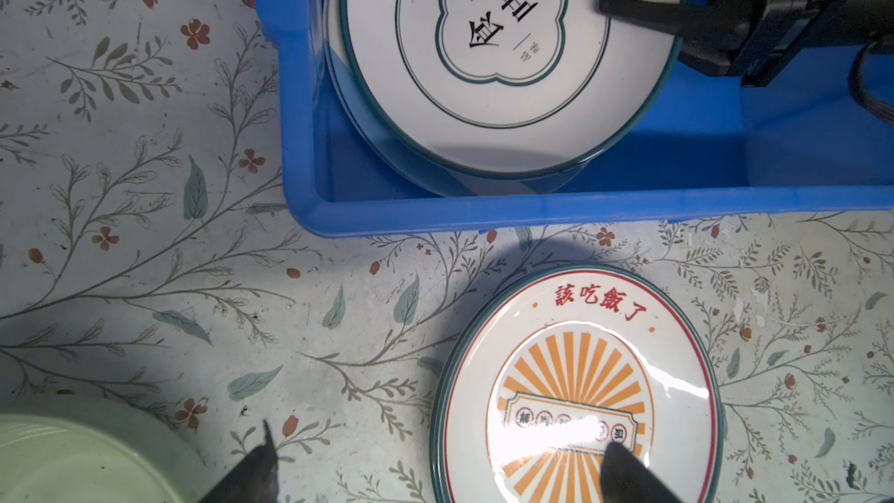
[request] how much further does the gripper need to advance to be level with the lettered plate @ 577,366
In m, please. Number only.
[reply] 0.140
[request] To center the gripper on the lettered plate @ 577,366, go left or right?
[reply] right
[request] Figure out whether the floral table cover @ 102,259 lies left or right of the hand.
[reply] left
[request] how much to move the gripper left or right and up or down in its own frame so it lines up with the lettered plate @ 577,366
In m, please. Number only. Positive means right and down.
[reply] 0.101, 0.100
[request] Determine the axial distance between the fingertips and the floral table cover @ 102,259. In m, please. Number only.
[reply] 0.129
